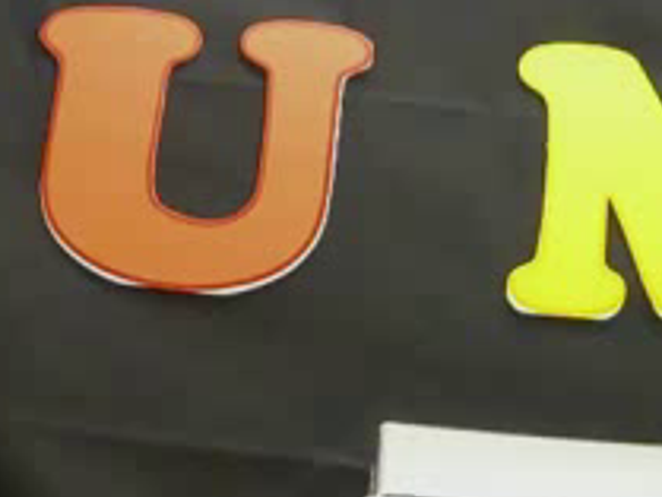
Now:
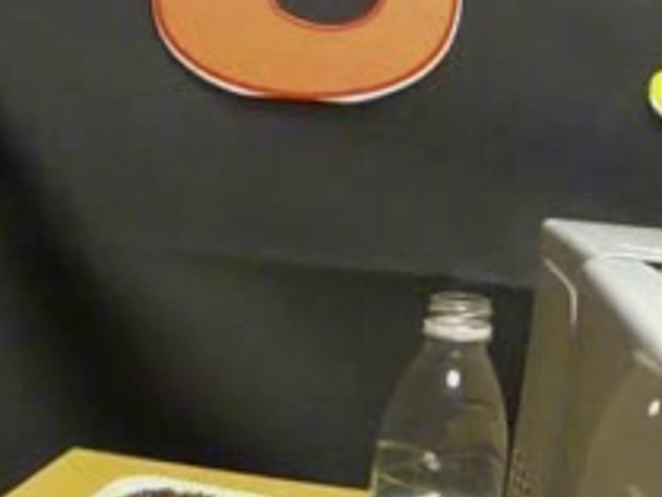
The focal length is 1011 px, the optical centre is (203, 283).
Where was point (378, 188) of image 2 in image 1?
[241, 375]
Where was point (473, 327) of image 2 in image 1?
out of view
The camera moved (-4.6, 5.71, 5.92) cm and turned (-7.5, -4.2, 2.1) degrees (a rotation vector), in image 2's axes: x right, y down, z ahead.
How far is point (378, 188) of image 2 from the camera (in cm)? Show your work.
Same point in image 1: (241, 375)
Lens distortion: too large to triangulate
Depth by eye ≈ 81.9 cm
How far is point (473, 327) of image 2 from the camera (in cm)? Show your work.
Same point in image 1: out of view, so can't triangulate
Depth by eye ≈ 41.4 cm
